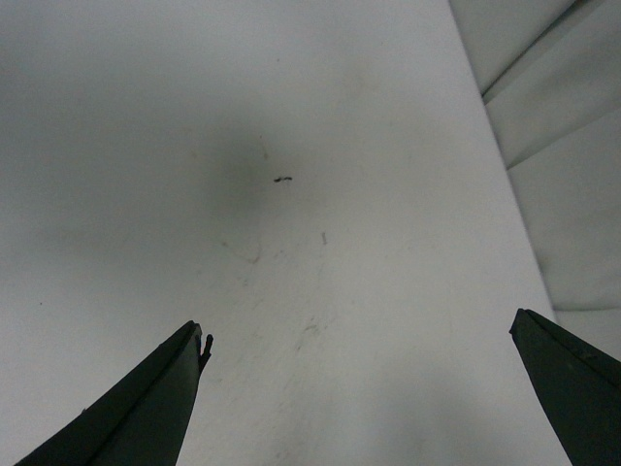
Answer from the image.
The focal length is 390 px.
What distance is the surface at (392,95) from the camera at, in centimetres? 37.9 centimetres or so.
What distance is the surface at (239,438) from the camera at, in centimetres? Depth: 23.4 centimetres.
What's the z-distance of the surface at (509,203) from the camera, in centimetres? 38.8 centimetres.
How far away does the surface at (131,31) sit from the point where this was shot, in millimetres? The surface at (131,31) sits about 291 millimetres away.
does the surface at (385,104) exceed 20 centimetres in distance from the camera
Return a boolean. True
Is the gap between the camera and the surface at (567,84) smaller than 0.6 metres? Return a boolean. True
